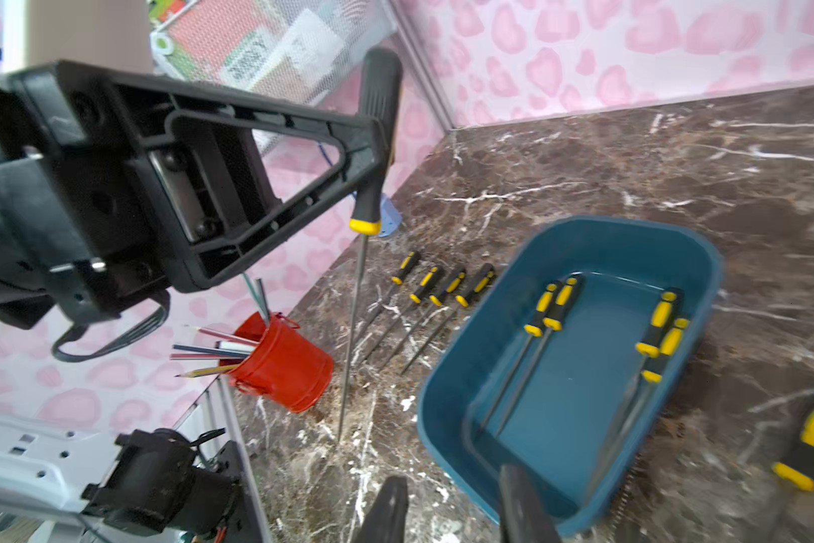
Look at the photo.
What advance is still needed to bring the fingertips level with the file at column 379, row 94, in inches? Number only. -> 3.4
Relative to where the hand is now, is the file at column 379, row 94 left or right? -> left
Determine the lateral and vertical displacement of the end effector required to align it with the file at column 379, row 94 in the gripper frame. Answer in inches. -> left by 1.2, then up by 3.8
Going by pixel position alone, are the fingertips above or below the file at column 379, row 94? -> below
